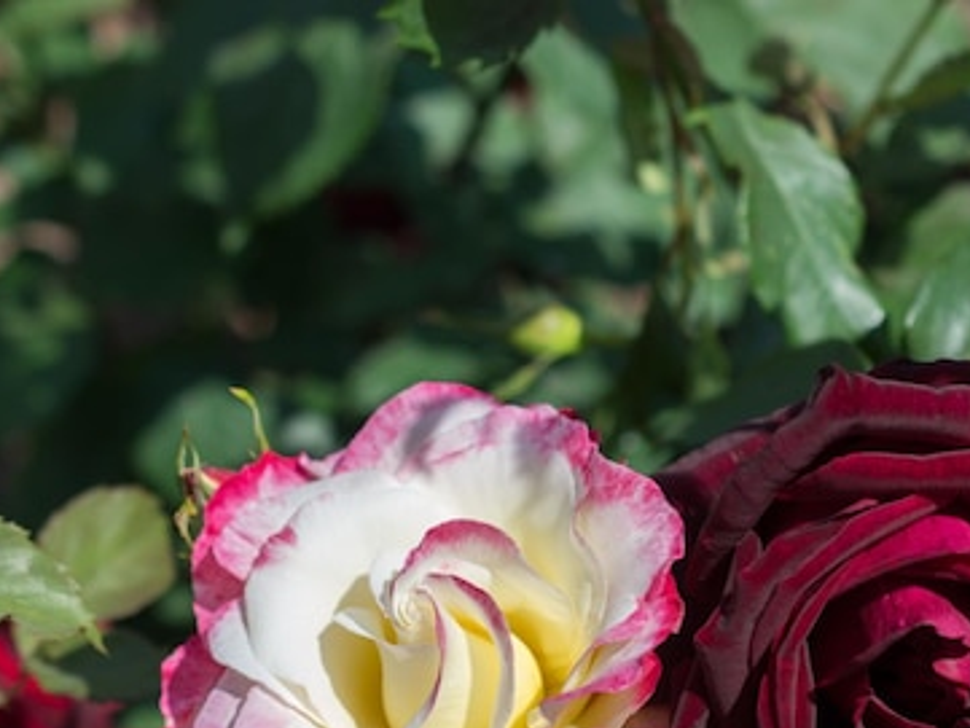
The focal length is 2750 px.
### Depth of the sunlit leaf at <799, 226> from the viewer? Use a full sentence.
The image puts the sunlit leaf at <799, 226> at a depth of 0.580 m.

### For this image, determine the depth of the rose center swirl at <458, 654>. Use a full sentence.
The rose center swirl at <458, 654> sits 0.452 m from the camera.

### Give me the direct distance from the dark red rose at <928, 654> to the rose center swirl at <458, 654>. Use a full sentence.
Between the dark red rose at <928, 654> and the rose center swirl at <458, 654>, the distance is 0.078 m.

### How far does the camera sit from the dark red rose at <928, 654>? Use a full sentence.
The dark red rose at <928, 654> lies at roughly 0.457 m from the camera.

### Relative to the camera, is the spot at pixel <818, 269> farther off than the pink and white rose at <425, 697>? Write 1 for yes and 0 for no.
1

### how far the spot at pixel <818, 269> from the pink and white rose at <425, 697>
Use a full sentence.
The distance from the spot at pixel <818, 269> to the pink and white rose at <425, 697> is 0.159 m.

